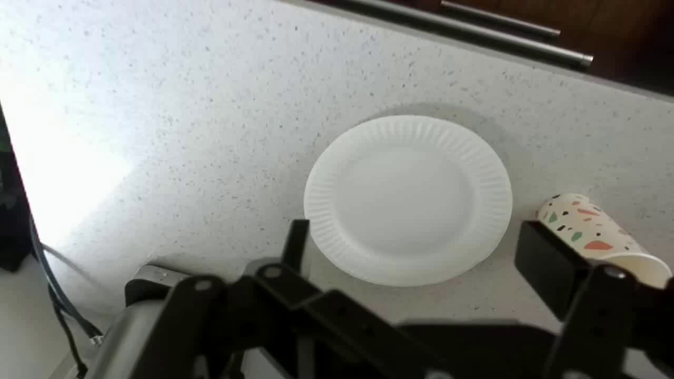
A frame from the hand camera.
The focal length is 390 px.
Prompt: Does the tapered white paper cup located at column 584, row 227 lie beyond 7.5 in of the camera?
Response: yes

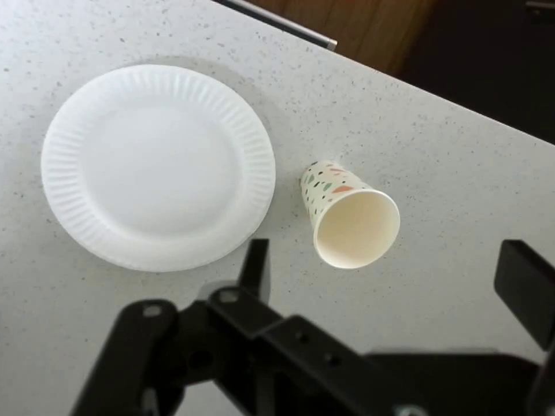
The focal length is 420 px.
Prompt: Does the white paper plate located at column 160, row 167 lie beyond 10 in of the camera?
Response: yes

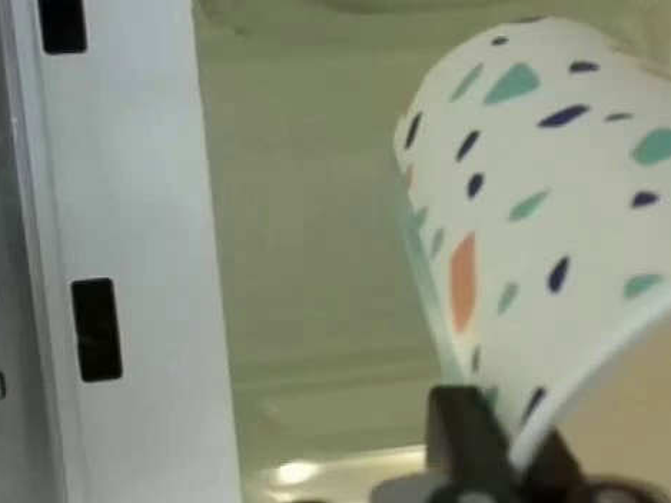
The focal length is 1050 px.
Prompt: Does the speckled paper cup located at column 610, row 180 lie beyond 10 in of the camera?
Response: no

